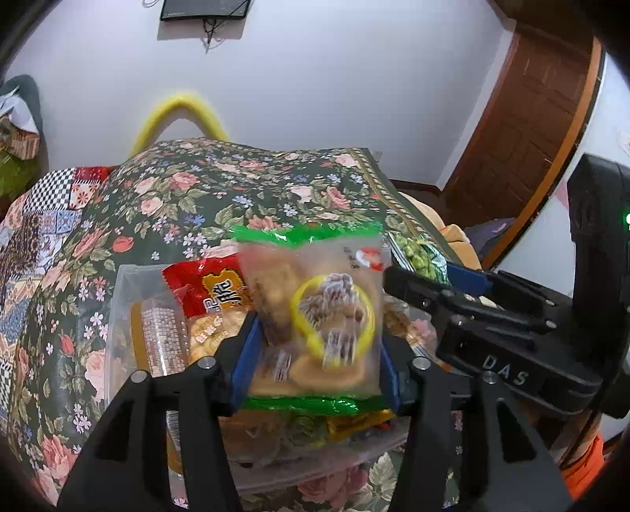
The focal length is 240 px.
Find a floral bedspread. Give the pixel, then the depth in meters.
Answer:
[197,197], 0.284 meters

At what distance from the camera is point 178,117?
92.5cm

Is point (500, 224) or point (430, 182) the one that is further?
point (430, 182)

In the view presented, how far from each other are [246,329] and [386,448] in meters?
0.108

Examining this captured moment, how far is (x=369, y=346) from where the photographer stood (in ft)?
0.265

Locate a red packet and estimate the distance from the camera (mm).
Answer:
[209,292], 156 mm

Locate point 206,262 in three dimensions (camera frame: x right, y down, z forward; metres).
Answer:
(-0.075, 0.006, 0.153)

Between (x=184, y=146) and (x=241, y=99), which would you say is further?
(x=241, y=99)

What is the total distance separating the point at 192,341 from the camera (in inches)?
4.92

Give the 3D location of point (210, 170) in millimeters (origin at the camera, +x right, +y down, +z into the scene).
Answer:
(-186, -147, 378)

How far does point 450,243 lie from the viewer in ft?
1.221

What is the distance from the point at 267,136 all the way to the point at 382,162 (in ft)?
2.876

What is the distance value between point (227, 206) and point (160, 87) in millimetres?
1073

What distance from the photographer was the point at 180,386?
63 mm

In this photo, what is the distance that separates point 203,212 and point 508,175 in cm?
197.3

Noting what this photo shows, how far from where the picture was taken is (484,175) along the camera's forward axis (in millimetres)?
1526

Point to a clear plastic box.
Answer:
[118,315]

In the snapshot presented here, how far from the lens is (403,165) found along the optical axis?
5.761 ft

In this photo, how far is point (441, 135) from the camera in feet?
5.268

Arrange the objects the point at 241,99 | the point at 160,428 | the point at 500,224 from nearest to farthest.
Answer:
the point at 160,428
the point at 241,99
the point at 500,224
